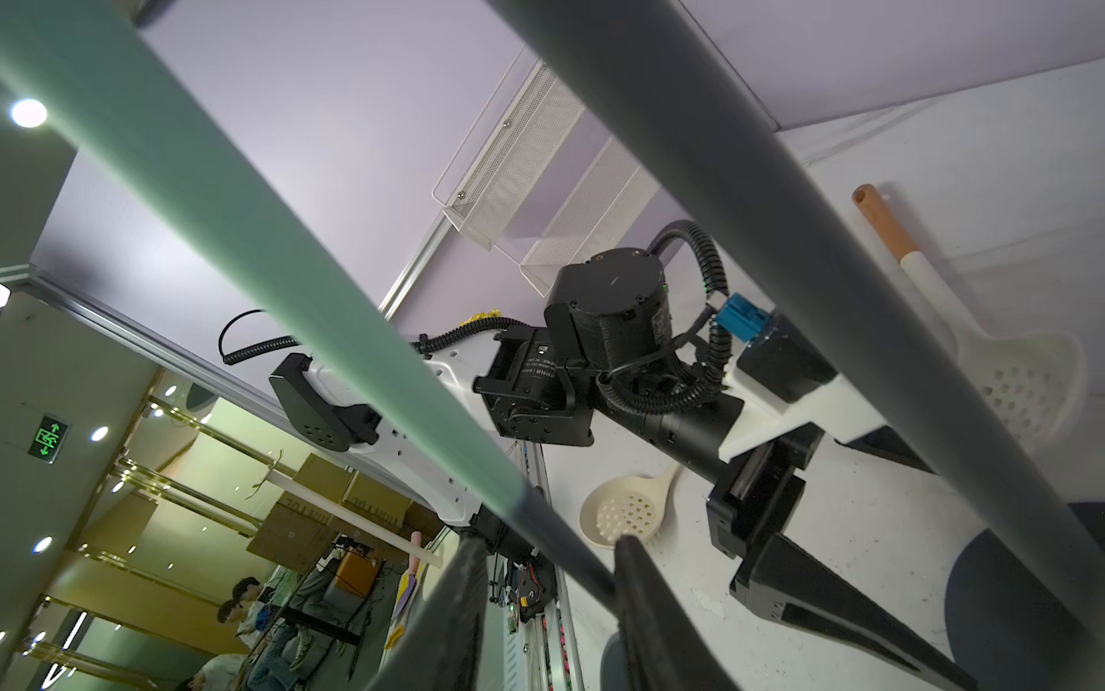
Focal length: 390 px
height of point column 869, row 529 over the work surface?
It's 0.000 meters up.
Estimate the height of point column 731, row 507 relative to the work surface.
It's 0.172 meters up.
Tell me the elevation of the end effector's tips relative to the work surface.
The drop is 0.283 meters.
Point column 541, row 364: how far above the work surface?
It's 0.247 meters up.
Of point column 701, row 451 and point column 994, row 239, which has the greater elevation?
Point column 701, row 451 is higher.
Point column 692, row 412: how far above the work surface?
Its height is 0.186 meters.
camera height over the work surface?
It's 0.339 meters up.
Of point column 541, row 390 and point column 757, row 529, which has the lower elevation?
It's point column 757, row 529.
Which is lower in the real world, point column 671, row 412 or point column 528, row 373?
It's point column 671, row 412.
